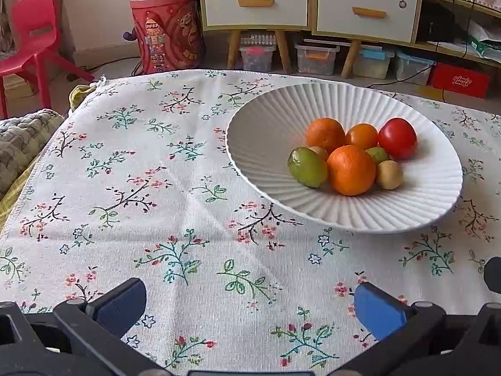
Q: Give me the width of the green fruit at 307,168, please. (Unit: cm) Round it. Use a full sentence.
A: The true width of the green fruit at 307,168 is 3 centimetres.
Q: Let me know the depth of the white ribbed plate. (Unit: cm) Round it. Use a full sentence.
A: Judging by eye, the white ribbed plate is 31 centimetres from the camera.
